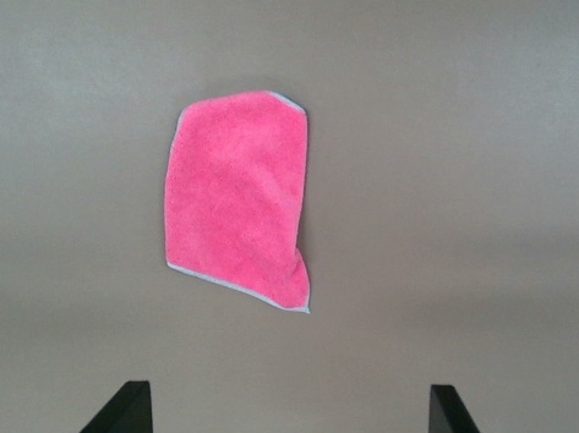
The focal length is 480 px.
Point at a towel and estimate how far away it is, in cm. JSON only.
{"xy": [238, 164], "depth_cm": 55.4}
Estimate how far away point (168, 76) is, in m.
0.542
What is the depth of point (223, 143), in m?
0.551
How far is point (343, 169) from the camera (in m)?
0.563
